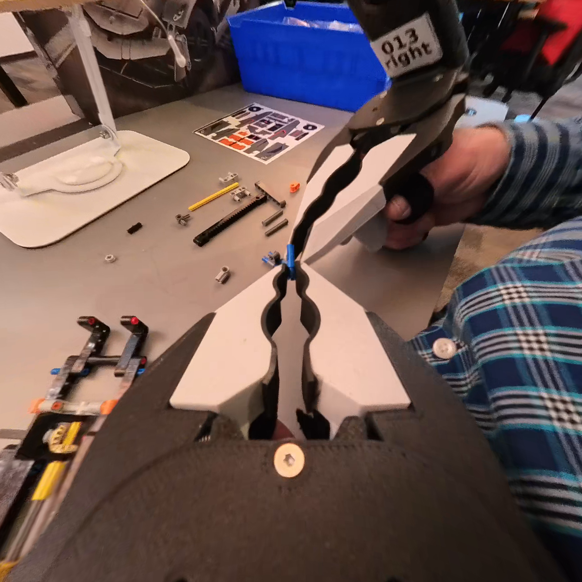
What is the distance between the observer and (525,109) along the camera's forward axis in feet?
6.717

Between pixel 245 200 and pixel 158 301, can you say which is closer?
pixel 158 301

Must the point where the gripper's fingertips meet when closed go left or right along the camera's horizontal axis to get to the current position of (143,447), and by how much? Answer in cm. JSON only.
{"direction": "left", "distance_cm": 3.3}

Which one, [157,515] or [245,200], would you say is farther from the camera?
[245,200]

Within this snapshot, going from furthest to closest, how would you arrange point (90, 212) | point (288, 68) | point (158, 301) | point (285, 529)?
point (288, 68), point (90, 212), point (158, 301), point (285, 529)

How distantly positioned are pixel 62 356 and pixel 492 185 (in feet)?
1.195

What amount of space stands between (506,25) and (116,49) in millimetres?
1610

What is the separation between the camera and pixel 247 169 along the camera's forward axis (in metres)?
0.336

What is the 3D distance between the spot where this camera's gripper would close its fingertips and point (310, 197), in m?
0.055

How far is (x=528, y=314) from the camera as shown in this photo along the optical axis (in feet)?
0.271

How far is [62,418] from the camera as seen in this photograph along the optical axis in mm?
150

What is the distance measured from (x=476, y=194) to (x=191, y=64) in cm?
54.3

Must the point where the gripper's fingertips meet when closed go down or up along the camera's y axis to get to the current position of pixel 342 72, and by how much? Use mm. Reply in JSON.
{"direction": "up", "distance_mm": 344}

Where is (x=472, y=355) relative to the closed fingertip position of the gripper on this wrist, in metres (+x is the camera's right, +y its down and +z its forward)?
(0.070, 0.040, -0.057)

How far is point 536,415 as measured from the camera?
6.6 cm

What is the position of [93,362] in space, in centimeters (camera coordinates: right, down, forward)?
(-14.1, 5.1, 17.5)

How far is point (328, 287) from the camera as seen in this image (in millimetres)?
110

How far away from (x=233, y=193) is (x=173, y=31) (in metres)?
0.361

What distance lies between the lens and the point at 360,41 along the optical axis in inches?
14.22

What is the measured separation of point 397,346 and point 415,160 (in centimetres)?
11.3

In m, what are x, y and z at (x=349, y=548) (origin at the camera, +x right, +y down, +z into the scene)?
(0.009, 0.041, 0.039)

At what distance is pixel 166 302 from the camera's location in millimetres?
213

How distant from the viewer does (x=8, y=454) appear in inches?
5.68

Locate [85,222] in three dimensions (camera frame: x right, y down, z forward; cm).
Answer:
(-22.5, -7.4, 26.7)

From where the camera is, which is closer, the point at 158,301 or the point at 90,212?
the point at 158,301

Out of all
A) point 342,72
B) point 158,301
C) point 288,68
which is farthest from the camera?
point 288,68

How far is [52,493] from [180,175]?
32.7cm
